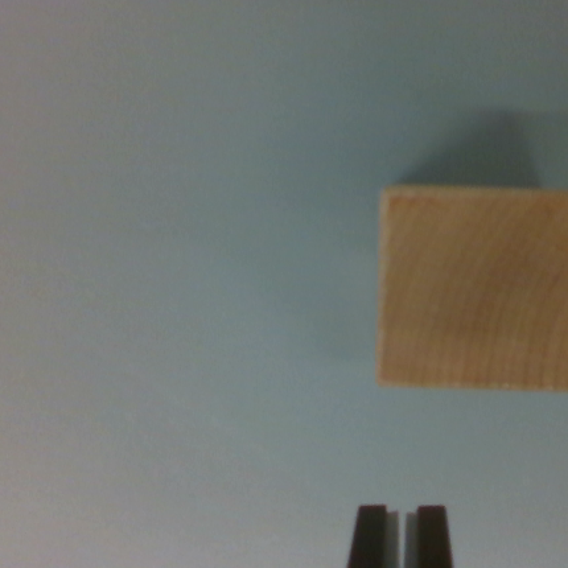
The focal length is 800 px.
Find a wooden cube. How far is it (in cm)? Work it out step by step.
Pixel: (480, 263)
Edges: (477, 388), (483, 188)
Size in the image = sqrt((483 - 477)^2 + (388 - 188)^2) = 200 px
True size ≈ 4.3 cm
Distance = focal length * true size / size in the image = 800 * 4.3 / 200 = 17.2 cm
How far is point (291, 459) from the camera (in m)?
0.218
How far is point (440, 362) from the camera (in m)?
0.174
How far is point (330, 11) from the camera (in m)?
0.209
